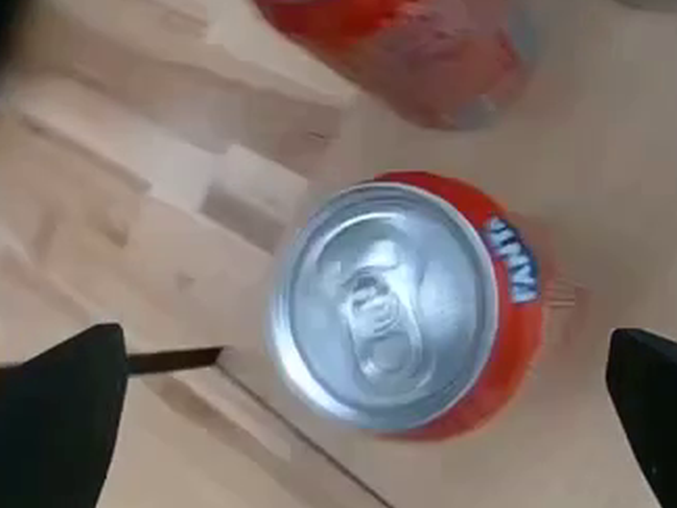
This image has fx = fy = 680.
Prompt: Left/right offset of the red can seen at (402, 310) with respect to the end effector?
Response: 0.8 cm to the right

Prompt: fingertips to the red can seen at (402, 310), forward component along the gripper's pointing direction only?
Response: Roughly 4.0 cm

